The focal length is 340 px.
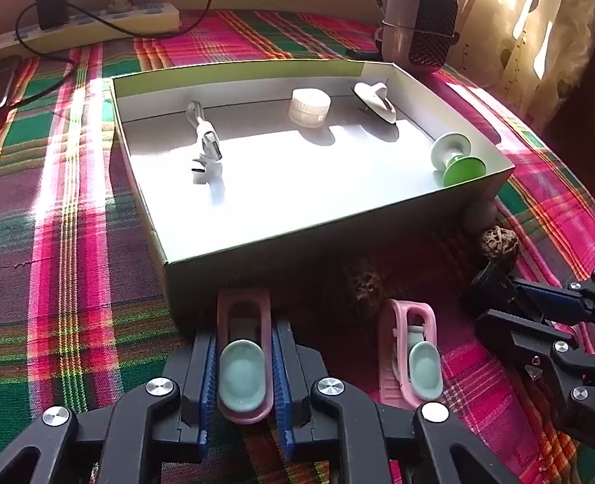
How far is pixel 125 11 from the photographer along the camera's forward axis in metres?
0.31

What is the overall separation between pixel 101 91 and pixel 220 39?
17.3 cm

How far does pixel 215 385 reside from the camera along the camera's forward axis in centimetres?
9.7

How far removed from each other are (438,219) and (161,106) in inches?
7.30

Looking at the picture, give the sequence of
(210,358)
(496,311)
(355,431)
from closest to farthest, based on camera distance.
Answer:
(355,431) < (210,358) < (496,311)

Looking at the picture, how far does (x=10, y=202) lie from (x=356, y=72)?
0.27m

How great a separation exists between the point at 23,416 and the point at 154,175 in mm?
135

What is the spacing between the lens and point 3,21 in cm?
26.4

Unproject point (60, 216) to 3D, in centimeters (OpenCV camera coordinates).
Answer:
(-11.8, -1.3, 14.0)

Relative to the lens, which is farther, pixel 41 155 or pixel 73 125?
pixel 73 125

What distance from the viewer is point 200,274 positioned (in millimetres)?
111

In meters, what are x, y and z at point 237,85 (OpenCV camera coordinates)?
(-0.039, -0.109, 0.217)

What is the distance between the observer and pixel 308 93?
8.79 inches

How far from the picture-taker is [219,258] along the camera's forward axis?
110 mm

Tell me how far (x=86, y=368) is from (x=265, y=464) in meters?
0.07

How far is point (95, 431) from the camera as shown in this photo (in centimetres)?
6.0

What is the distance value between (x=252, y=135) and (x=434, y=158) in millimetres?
128

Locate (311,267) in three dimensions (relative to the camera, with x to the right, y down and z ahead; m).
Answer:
(0.006, 0.011, 0.150)

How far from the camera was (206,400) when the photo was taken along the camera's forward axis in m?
0.08

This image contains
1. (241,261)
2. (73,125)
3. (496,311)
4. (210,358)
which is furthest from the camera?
(73,125)

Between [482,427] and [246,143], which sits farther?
[246,143]

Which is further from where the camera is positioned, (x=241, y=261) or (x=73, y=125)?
(x=73, y=125)

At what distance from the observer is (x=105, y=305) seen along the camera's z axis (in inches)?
4.76
